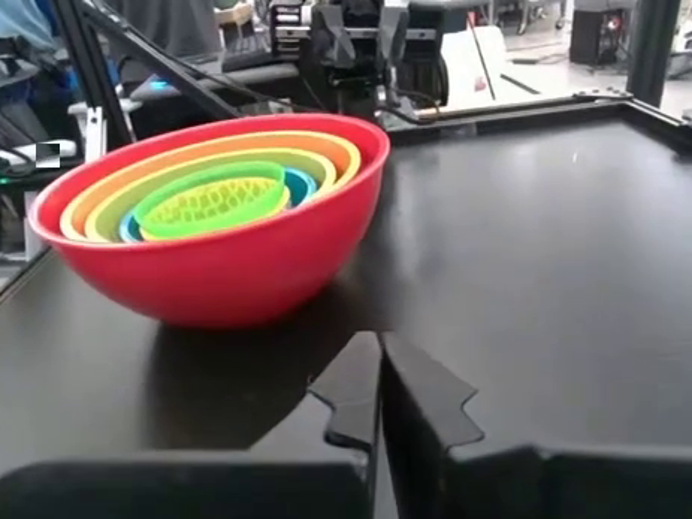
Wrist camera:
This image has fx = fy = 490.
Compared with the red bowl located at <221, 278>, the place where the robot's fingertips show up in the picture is lower.
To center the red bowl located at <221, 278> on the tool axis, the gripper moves 3 inches left and 2 inches down.
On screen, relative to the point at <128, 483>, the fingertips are higher.
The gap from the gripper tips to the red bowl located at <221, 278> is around 7 inches.
